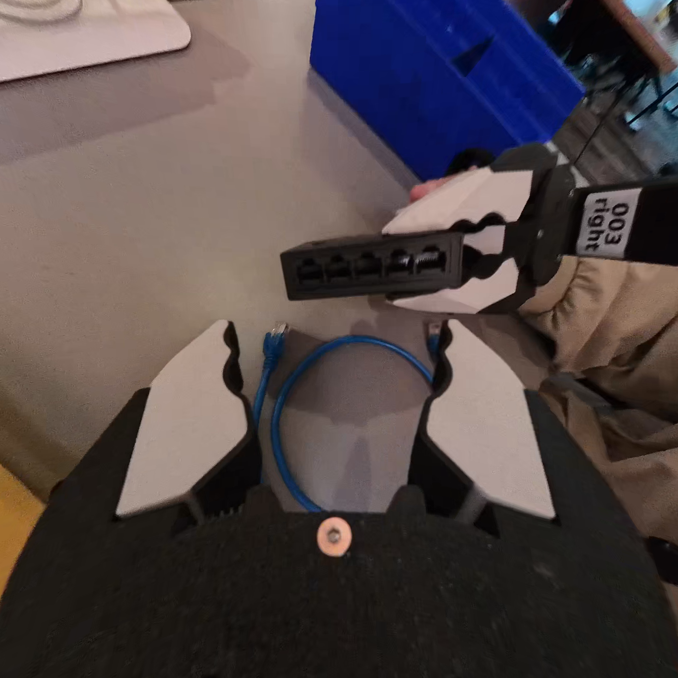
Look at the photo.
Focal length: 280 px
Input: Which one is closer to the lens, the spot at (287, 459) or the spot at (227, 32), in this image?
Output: spot at (287, 459)
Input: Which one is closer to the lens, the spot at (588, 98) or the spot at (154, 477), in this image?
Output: spot at (154, 477)
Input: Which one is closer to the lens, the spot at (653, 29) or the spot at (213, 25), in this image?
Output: spot at (213, 25)
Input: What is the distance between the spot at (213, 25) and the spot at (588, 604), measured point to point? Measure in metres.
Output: 0.50
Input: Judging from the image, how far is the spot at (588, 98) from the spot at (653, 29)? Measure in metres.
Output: 1.95
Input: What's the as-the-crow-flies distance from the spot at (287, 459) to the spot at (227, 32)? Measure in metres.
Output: 0.45
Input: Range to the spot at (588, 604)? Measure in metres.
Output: 0.04
